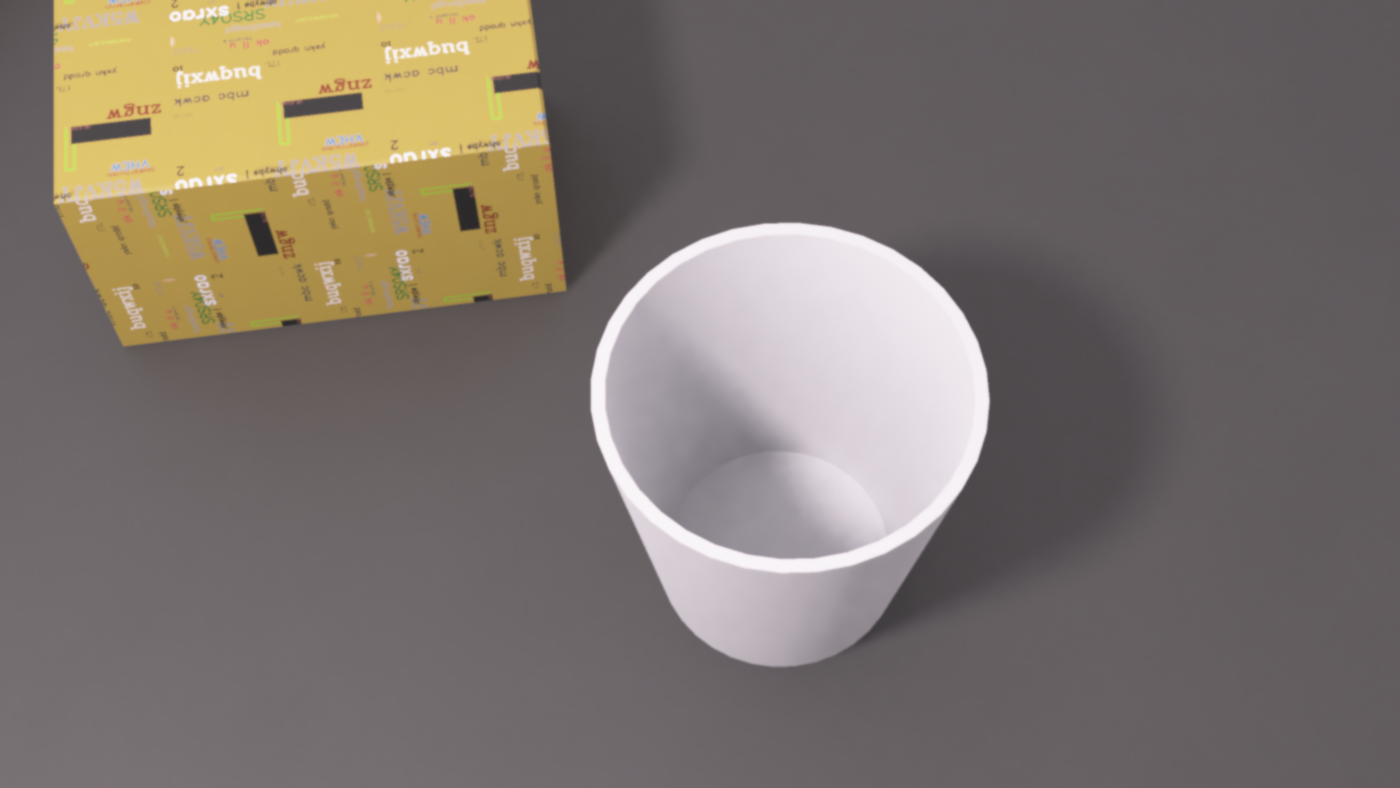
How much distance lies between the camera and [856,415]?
1.776 ft

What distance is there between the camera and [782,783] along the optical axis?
525mm

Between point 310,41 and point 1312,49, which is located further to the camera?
point 1312,49

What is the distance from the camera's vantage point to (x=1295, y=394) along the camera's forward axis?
0.577m

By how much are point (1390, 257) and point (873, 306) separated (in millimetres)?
177

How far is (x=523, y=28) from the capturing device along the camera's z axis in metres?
0.547

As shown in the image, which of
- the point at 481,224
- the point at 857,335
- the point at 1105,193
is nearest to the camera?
the point at 857,335

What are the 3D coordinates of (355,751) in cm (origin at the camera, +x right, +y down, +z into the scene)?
(-8.5, 8.9, 53.0)

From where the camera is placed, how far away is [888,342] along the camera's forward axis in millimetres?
513

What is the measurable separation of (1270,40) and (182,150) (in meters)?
0.318

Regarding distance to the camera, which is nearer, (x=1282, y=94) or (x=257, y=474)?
(x=257, y=474)

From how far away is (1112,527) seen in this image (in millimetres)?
558

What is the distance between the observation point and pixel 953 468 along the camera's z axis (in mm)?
480

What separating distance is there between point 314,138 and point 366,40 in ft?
0.106

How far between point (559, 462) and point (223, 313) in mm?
100

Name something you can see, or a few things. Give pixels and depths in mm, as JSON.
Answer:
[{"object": "cup", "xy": [787, 431], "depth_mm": 558}]

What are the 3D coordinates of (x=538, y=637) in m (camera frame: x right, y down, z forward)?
(-0.041, 0.062, 0.544)

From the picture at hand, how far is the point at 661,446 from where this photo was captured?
53.1 centimetres
